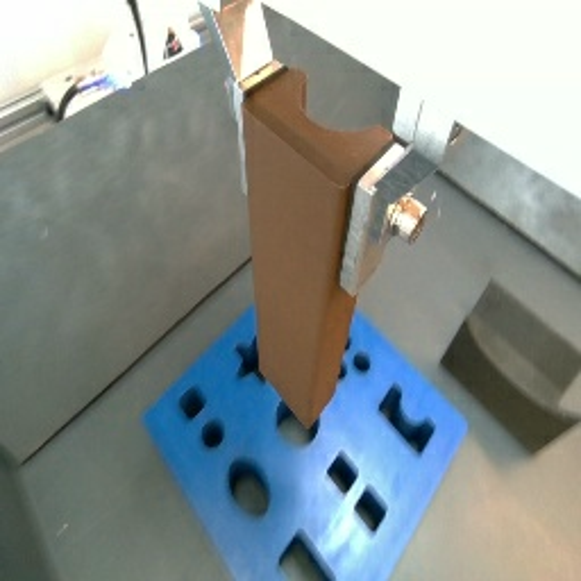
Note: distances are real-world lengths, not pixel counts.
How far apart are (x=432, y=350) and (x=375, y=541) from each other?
205 mm

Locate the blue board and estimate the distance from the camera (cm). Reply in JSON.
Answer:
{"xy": [171, 420], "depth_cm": 33.7}

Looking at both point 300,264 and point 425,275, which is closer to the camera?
point 300,264

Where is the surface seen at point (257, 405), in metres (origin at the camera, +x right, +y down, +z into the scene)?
(-0.025, 0.082, 0.347)

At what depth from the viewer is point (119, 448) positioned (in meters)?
0.373

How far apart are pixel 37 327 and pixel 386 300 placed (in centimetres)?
40.0

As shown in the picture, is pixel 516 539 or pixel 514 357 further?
pixel 514 357

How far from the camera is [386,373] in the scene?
1.200 ft

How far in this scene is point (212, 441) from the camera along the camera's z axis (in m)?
0.362

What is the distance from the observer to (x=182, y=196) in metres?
0.430

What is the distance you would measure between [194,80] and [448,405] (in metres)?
0.396

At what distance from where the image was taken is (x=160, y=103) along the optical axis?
1.342 ft

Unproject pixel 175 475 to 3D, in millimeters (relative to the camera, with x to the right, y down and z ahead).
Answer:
(-96, 122, 315)

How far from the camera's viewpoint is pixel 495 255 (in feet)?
1.672

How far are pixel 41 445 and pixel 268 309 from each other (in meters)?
0.329

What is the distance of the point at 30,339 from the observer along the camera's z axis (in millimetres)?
347

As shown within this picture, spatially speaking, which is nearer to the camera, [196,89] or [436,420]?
[436,420]

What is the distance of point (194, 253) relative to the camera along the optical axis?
44.3cm
